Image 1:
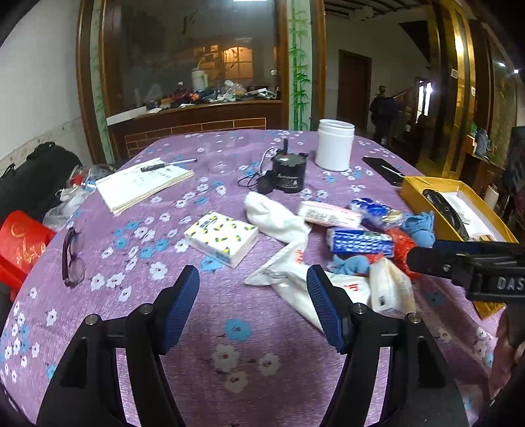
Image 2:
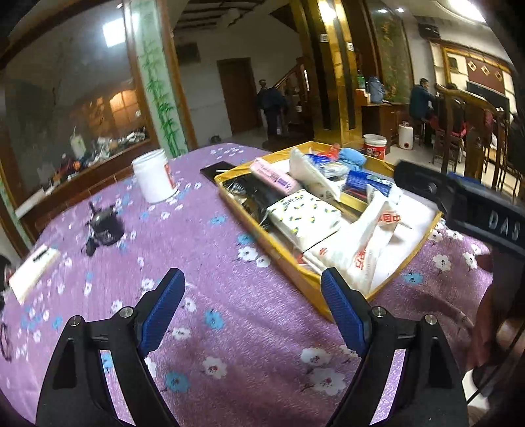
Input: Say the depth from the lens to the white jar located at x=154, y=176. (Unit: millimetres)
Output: 400
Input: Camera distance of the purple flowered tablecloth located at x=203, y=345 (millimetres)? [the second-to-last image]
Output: 142
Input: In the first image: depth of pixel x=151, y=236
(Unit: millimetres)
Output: 252
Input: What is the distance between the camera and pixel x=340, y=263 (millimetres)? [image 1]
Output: 179
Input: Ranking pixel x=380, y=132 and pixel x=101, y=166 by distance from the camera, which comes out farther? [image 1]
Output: pixel x=380, y=132
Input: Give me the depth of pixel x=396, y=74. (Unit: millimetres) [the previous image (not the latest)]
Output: 3115
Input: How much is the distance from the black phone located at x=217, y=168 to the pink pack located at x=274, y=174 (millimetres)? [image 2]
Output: 291
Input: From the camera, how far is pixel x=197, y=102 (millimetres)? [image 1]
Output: 1110
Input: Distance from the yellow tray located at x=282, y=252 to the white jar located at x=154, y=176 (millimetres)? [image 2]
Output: 351
